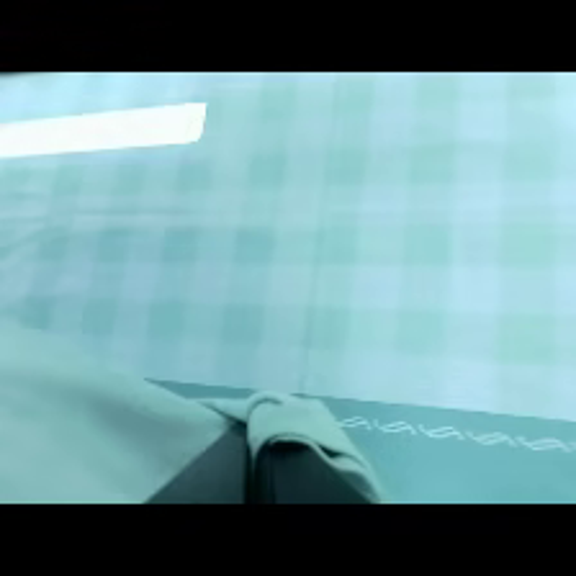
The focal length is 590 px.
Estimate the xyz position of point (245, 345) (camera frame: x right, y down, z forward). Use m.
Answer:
(-0.004, 0.024, 0.539)

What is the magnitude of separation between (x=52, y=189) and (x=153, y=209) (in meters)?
0.139

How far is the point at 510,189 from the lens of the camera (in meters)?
0.503

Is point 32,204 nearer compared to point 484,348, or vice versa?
point 484,348

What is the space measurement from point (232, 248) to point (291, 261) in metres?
0.063

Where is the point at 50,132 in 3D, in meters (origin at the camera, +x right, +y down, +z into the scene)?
(-0.238, -0.224, 0.703)

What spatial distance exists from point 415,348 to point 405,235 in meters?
0.105

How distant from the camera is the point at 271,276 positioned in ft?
1.817

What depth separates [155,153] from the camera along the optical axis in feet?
2.102

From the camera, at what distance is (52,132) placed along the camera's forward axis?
2.302 feet

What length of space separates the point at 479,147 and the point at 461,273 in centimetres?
12.0

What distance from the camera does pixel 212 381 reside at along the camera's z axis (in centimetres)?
53.7

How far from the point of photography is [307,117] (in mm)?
593

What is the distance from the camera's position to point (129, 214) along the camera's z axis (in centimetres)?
62.9

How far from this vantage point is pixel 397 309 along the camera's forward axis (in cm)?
50.3

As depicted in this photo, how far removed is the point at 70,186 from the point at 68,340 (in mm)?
184

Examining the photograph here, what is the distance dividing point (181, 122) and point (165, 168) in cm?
5.7

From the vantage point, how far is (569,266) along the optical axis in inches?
18.38

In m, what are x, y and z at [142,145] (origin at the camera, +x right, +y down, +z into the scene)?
(-0.118, -0.193, 0.650)

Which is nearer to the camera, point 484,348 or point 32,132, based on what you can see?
point 484,348
